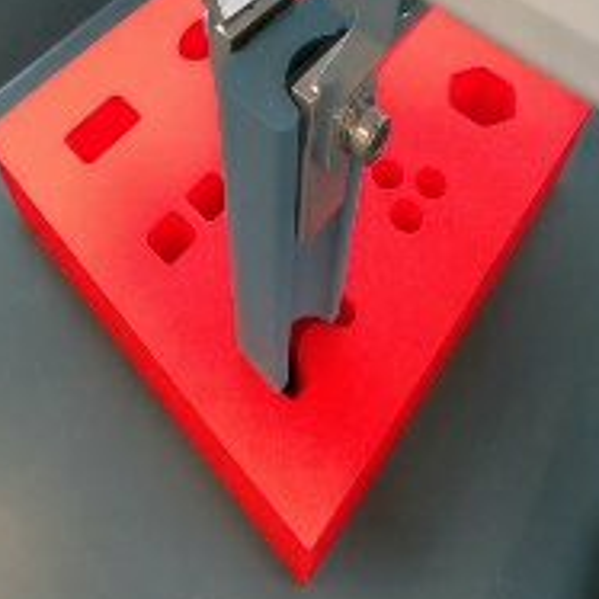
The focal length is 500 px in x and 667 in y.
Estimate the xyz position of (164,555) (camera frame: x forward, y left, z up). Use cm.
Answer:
(21.2, 5.8, -8.3)

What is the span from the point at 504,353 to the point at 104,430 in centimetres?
19.9

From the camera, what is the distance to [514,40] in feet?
0.224

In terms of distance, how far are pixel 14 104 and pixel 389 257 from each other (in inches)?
10.83

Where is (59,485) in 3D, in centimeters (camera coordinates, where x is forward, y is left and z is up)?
(22.2, 11.0, -6.4)

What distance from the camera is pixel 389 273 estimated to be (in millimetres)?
216

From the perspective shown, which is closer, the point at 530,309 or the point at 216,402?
the point at 216,402

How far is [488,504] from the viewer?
0.744 ft

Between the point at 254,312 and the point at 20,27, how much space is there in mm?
285

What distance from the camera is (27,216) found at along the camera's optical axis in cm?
26.9

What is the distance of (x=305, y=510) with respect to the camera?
0.174m

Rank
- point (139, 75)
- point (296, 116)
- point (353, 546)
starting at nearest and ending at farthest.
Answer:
point (296, 116) < point (353, 546) < point (139, 75)

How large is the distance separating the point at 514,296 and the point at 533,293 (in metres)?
0.010

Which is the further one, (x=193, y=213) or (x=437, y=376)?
(x=437, y=376)

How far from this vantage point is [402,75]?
0.880ft

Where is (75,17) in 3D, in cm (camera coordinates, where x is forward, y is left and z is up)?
(35.9, 16.9, 16.0)

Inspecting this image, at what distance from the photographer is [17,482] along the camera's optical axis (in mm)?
221

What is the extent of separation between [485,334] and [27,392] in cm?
23.3

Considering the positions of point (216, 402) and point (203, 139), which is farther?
point (203, 139)

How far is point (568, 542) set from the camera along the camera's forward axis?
0.222m

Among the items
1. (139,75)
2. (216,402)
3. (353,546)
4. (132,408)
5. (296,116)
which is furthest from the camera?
(139,75)

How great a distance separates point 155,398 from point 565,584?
0.188 m

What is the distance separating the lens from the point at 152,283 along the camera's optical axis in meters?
0.210
